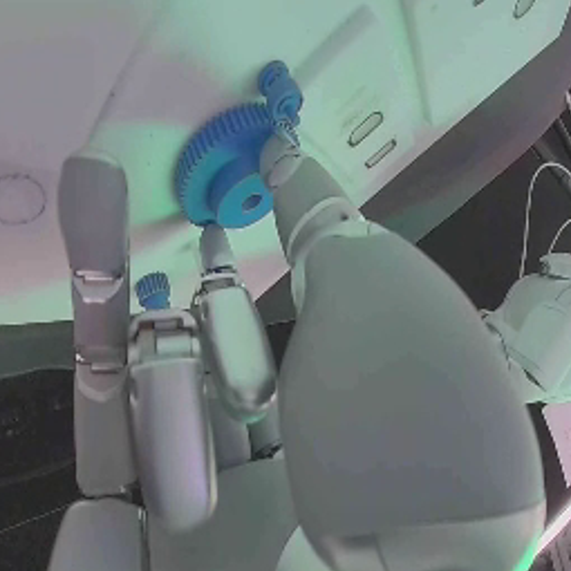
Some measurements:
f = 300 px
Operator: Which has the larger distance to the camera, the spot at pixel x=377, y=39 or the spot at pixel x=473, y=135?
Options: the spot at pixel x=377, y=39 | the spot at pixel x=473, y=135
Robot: the spot at pixel x=473, y=135
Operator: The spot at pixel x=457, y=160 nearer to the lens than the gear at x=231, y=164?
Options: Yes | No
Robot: No
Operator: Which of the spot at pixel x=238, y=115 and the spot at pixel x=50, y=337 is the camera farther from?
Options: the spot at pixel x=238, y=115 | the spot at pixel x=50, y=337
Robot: the spot at pixel x=50, y=337
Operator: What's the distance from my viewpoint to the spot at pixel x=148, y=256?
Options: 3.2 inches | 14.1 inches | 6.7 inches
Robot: 6.7 inches
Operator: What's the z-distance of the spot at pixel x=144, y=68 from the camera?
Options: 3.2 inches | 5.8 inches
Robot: 3.2 inches
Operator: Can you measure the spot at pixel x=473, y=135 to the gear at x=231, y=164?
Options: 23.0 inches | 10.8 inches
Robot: 10.8 inches
